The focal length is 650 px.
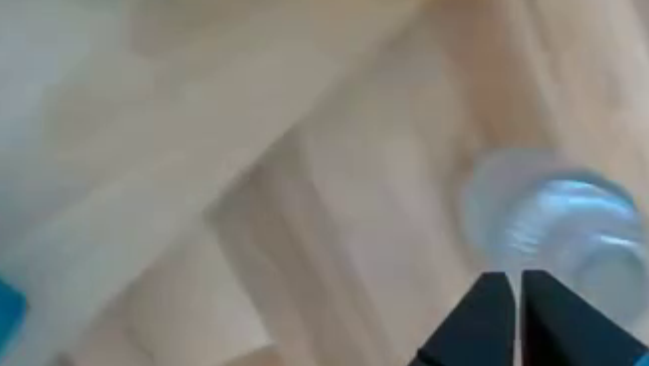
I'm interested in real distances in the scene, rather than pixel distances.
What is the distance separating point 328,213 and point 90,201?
0.10 metres

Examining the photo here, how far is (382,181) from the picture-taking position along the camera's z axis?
310 mm

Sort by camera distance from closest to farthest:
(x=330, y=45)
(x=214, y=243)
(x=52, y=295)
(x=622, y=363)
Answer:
(x=622, y=363)
(x=330, y=45)
(x=52, y=295)
(x=214, y=243)

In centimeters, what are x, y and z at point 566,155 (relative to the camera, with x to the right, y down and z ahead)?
(11.7, -1.4, 29.9)

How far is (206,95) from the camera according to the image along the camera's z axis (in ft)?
0.87

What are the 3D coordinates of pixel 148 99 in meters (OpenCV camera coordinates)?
(-0.065, -0.032, 0.267)

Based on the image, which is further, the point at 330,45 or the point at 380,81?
the point at 380,81

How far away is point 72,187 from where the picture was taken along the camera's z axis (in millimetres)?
275

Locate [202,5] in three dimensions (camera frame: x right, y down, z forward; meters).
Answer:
(-0.044, -0.067, 0.259)

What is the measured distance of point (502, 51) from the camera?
0.29 metres

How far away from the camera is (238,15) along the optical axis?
0.846ft

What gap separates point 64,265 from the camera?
11.04 inches

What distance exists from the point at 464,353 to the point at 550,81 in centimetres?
24.9

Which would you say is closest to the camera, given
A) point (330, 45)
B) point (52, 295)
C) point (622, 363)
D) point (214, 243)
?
point (622, 363)

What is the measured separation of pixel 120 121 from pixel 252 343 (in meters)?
0.13

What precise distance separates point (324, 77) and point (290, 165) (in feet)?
0.21

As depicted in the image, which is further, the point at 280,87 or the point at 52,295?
the point at 52,295

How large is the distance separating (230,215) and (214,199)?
0.157 ft

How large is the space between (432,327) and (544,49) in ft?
0.48

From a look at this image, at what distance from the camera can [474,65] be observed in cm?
29.6

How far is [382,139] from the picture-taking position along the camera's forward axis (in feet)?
1.00

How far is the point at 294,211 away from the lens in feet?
1.03
